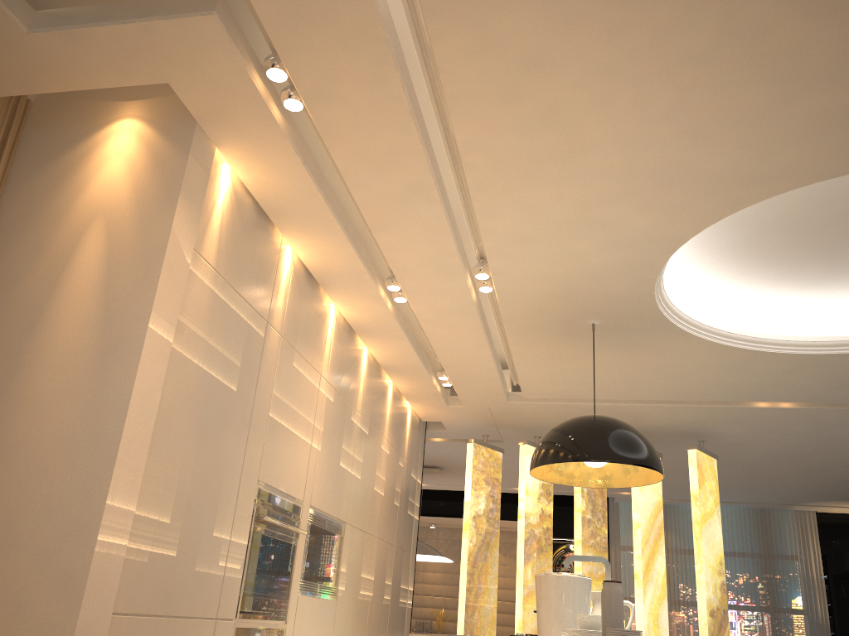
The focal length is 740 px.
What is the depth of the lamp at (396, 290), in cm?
429.1
